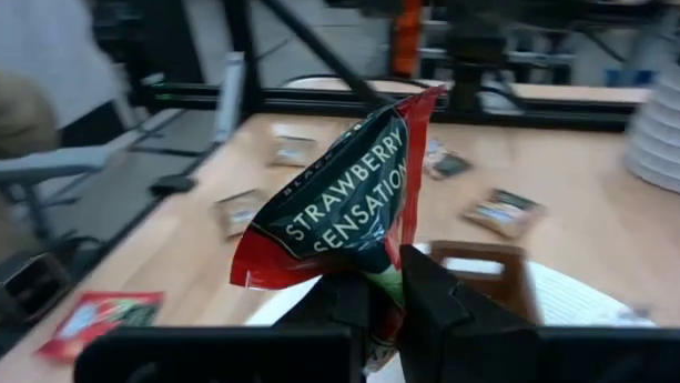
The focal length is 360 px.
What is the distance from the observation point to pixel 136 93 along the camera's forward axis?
69.6 cm

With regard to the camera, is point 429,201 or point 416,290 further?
point 429,201

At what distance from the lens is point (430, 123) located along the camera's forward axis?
56.6 cm

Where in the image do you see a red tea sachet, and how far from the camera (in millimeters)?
(341, 200), 81 millimeters

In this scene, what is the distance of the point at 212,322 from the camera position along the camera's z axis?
30.4 cm

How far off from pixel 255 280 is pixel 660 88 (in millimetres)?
494

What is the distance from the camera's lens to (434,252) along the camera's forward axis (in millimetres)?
271

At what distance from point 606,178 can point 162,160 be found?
2.221m

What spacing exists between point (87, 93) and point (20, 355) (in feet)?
7.525

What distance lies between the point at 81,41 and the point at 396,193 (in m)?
2.575

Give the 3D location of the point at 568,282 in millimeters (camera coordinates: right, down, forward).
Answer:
(201, 80, 310)

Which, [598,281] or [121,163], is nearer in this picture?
[598,281]

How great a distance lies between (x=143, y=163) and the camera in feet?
6.988

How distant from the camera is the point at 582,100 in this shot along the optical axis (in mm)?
560

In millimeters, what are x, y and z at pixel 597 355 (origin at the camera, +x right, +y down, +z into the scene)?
(25, 16, 35)

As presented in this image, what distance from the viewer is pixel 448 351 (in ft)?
0.190

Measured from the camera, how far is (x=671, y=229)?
1.150 ft

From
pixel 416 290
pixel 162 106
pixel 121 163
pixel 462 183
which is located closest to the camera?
pixel 416 290
